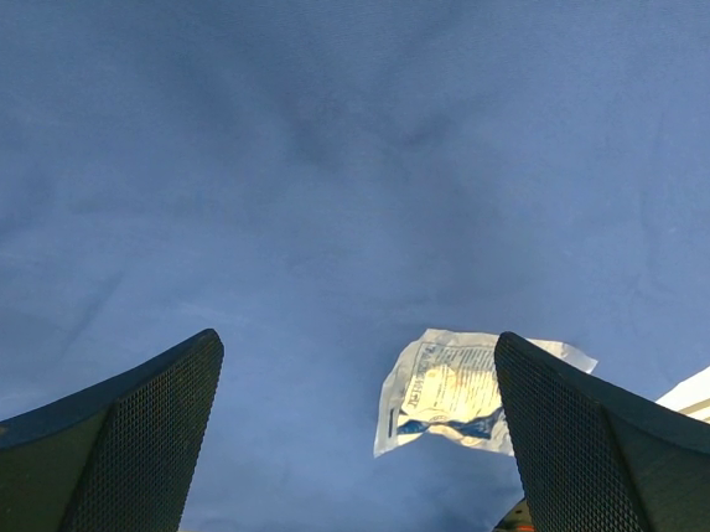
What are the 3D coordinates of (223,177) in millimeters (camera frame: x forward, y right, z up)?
(224, -60, 40)

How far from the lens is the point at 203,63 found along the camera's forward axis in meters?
0.194

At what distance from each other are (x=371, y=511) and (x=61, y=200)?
0.340 metres

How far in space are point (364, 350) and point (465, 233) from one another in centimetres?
9.6

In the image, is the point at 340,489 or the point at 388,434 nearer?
the point at 388,434

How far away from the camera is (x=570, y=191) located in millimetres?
237

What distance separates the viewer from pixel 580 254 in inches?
10.23

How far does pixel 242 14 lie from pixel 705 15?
0.605 feet

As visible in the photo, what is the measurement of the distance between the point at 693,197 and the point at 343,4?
0.648 feet

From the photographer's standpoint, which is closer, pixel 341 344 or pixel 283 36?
pixel 283 36

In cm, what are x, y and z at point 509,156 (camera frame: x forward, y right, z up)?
(22.4, 7.2, 5.1)

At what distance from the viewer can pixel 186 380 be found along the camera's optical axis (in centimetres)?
11.9

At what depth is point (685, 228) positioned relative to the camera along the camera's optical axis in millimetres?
253

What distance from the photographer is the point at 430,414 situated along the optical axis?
1.033 ft

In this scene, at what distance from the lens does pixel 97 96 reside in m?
0.199

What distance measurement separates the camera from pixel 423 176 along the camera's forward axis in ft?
0.749

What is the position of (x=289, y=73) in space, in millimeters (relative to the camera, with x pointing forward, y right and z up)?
(198, -27, 78)

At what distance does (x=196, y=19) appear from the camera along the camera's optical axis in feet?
0.604

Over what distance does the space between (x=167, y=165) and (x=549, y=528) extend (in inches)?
7.88

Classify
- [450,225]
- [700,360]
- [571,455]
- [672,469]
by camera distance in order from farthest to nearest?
[700,360] > [450,225] > [571,455] > [672,469]

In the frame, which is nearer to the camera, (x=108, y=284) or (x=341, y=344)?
(x=108, y=284)

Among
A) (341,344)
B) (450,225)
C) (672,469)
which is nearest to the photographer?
(672,469)

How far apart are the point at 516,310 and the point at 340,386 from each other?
0.121m
